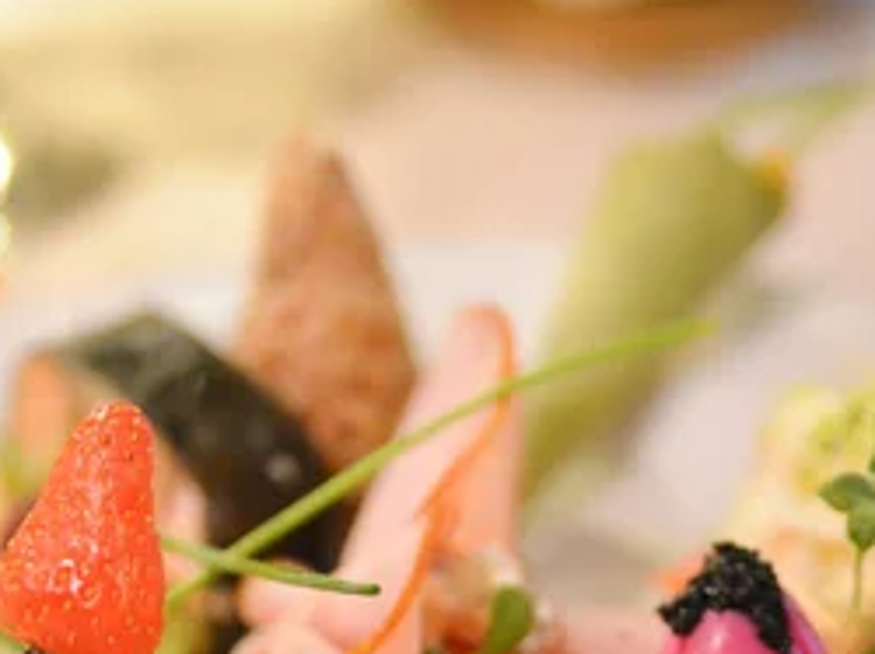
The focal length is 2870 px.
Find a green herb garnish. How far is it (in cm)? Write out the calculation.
Location: (428, 431)
Endpoints: (169, 592), (708, 320)
Size in pixels = √((708 - 169)² + (592 - 320)²) = 604 px
Actual size ≈ 7.7 cm
Distance = focal length × actual size / size in pixels = 2870 × 7.7 / 604 = 36.6 cm
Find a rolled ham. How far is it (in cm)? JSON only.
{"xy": [393, 550], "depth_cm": 38.2}
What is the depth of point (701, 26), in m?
0.61
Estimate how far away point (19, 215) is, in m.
0.56
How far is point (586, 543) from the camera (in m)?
0.46
